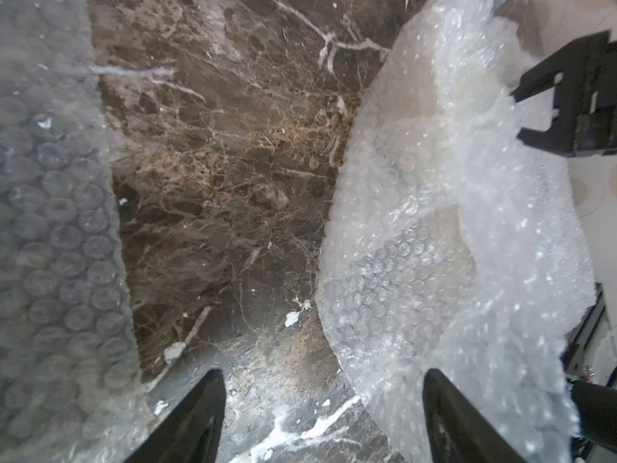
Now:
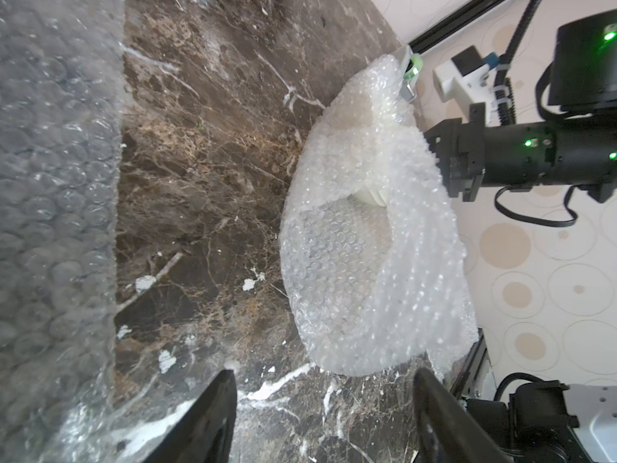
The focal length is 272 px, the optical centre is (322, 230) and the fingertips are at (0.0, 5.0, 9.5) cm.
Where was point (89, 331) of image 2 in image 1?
[123, 421]
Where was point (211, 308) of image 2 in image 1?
[251, 356]
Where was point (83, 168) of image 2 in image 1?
[80, 250]
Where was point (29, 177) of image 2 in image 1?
[25, 281]
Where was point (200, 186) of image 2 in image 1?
[221, 220]
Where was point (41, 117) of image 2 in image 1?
[19, 207]
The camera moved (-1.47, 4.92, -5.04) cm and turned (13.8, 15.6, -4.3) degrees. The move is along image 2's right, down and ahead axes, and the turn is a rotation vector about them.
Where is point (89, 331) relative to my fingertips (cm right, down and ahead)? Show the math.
In image 1: (123, 421)
Lens distortion: small
Corrected for the turn = (123, 421) rotated by (-13.8, -15.6, 4.3) degrees = (-155, 622)
Shift in y = 622 - 331 = 291 px
Pixels from centre = 622 - 230 = 392 px
Depth = (focal length * move down - pixels from centre * move ahead) / shift = (272 * 4.92 - 392 * (-5.04)) / 291 = (1338.24 - (-1975.68)) / 291 = 3313.92 / 291 = 11.4 cm
Right of the camera ~ -9.8 cm
Down from the camera ~ 4.0 cm
From the fingertips = (right, down, depth) - fingertips = (-9.8, 4.0, 11.4) - (0.0, 5.0, 9.5) = (-9.8, -1.0, 1.9) cm
Between the fingers? no
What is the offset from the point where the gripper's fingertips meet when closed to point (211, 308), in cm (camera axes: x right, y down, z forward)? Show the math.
In image 1: (251, 356)
Lens distortion: small
Corrected for the turn = (251, 356) rotated by (-13.8, -15.6, 4.3) degrees = (125, 463)
Shift in y = 463 - 308 = 155 px
Pixels from centre = 463 - 230 = 233 px
Depth = (focal length * move down - pixels from centre * move ahead) / shift = (272 * 4.92 - 233 * (-5.04)) / 155 = (1338.24 - (-1174.32)) / 155 = 2512.56 / 155 = 16.2 cm
Right of the camera ~ -6.6 cm
Down from the camera ~ 4.3 cm
From the fingertips = (right, down, depth) - fingertips = (-6.6, 4.3, 16.2) - (0.0, 5.0, 9.5) = (-6.6, -0.7, 6.7) cm
Between the fingers? no
